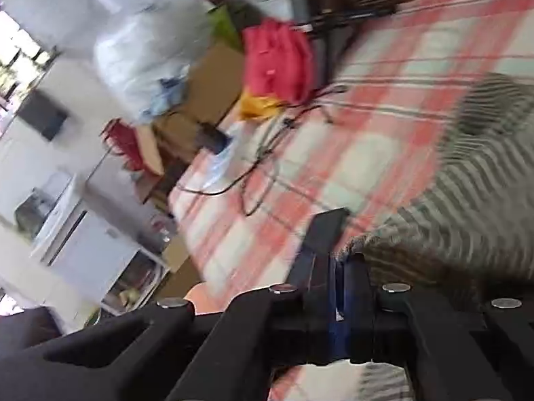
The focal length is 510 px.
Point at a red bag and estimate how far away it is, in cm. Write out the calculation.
Location: (276, 62)
Edge pixels: (278, 21), (279, 106)
Size in the image = √((279 - 278)² + (106 - 21)²) = 85 px
Actual size ≈ 17.8 cm
Distance = focal length × actual size / size in the image = 510 × 17.8 / 85 = 106.8 cm
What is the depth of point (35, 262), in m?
2.388
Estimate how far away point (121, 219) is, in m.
2.415
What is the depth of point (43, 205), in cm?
236.5
